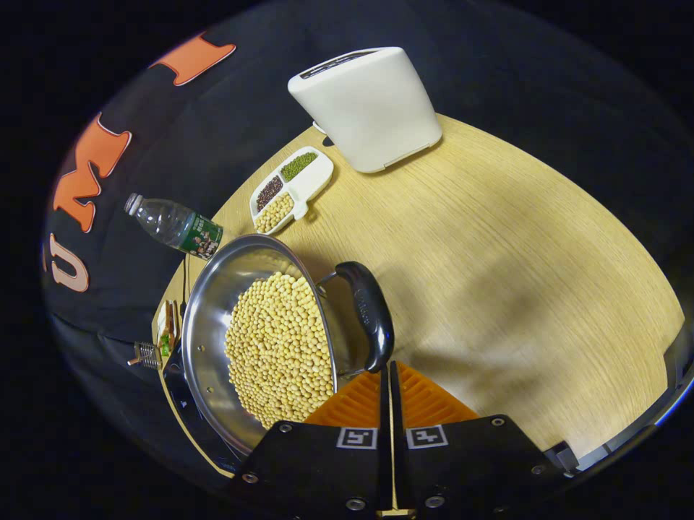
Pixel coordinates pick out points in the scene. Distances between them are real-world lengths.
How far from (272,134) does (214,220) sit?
0.283m

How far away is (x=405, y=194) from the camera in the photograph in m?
0.219

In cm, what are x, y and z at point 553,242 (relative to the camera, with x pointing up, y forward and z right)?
(1.7, 12.5, 15.6)

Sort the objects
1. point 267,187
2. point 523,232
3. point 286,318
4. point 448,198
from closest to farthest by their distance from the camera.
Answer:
point 523,232
point 448,198
point 286,318
point 267,187

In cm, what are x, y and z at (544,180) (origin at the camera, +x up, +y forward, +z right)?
(8.6, 14.1, 17.5)

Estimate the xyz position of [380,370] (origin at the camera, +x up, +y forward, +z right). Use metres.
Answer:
(-0.070, 0.114, 0.017)

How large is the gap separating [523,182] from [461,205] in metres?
0.068

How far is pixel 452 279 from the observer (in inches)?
6.46

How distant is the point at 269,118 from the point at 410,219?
1.636 feet

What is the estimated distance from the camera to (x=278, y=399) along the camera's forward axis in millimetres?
197

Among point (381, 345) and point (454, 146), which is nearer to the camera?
point (381, 345)

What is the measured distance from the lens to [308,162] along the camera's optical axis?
0.336 meters

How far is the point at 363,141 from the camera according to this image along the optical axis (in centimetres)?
20.0

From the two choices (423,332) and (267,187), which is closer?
(423,332)

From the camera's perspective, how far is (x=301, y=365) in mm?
199

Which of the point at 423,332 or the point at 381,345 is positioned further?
the point at 423,332

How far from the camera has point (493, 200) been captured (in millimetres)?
166

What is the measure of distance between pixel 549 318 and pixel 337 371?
0.150 m

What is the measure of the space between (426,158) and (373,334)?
0.712 ft

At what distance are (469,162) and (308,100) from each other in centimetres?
17.1

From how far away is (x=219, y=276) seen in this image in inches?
10.97

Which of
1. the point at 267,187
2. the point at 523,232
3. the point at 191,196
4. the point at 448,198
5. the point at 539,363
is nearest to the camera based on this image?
the point at 539,363

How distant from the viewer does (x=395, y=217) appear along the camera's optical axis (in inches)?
8.51
